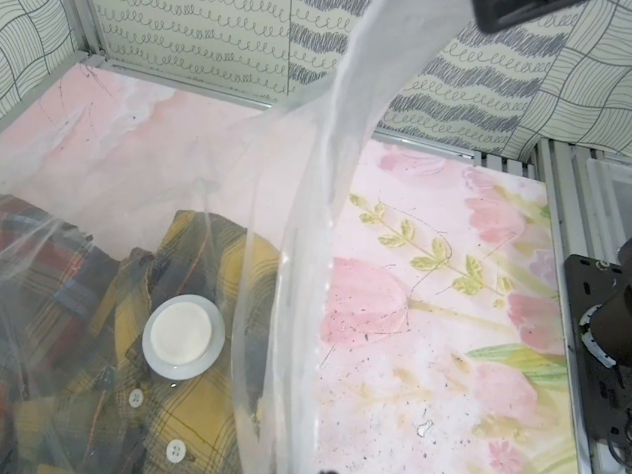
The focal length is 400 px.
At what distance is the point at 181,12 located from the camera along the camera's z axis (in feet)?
2.05

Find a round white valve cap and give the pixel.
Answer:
(181, 337)

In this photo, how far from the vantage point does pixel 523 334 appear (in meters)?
0.42

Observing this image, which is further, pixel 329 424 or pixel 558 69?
pixel 558 69

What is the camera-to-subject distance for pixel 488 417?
0.36m

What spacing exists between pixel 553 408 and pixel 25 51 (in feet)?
2.51

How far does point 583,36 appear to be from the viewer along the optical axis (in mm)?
518

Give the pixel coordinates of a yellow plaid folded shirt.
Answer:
[195, 418]

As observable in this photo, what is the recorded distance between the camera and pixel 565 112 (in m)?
0.59

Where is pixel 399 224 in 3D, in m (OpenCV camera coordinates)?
(0.099, -0.012, 0.490)

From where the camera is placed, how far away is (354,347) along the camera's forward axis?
0.39 metres

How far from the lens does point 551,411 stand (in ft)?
1.21

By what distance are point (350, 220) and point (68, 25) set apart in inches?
21.09

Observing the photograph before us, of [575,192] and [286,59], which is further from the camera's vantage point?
[286,59]

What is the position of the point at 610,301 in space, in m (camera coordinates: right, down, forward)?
(0.278, 0.059, 0.387)

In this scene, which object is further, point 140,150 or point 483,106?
point 483,106

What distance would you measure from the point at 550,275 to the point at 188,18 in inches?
23.59

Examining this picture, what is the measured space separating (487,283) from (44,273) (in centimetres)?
43.8

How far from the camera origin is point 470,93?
60.0cm
